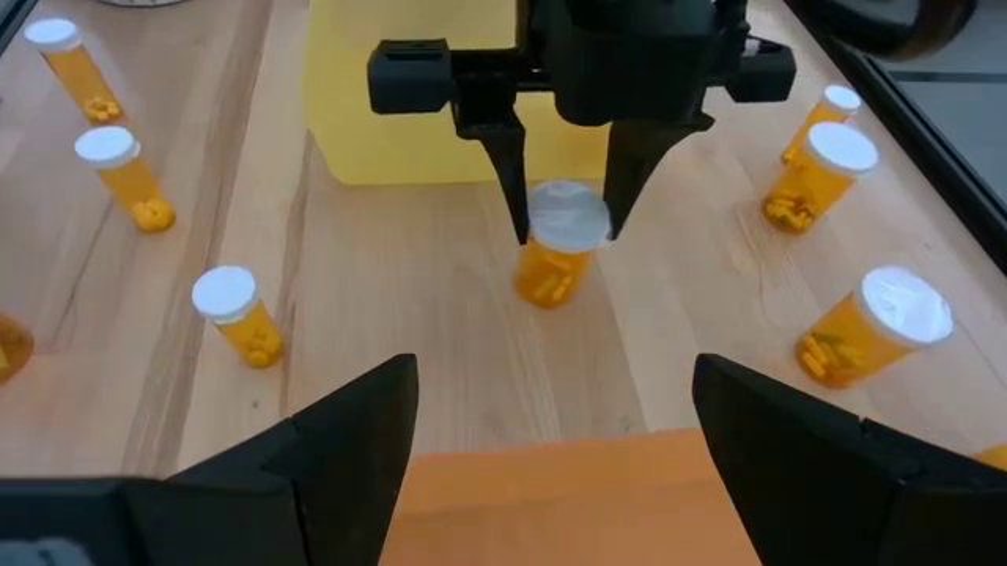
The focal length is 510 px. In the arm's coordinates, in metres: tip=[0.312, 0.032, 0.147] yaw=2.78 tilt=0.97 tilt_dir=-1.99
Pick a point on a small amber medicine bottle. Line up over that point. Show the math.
Small amber medicine bottle: at (568, 211)
Where the gripper would land: (503, 516)
Offset right in the picture ≈ 0.029 m
Offset up in the picture ≈ 0.134 m
Picture right, in the arm's axes = (cos(yaw), sin(yaw)) = (cos(2.78), sin(2.78)) = (-0.935, 0.354)
Picture up, in the arm's axes = (-sin(yaw), cos(yaw)) = (-0.354, -0.935)
Move = offset right × picture right + offset up × picture up = 0.029 × (-0.935, 0.354) + 0.134 × (-0.354, -0.935) = (-0.075, -0.115) m
Target = tip + move = (0.312, 0.032) + (-0.075, -0.115) = (0.237, -0.083) m
Length of the move = √((-0.075)² + (-0.115)²) = 0.137 m
Lined up before the move (within 0.02 m)? 0.137 ≥ 0.02, so no
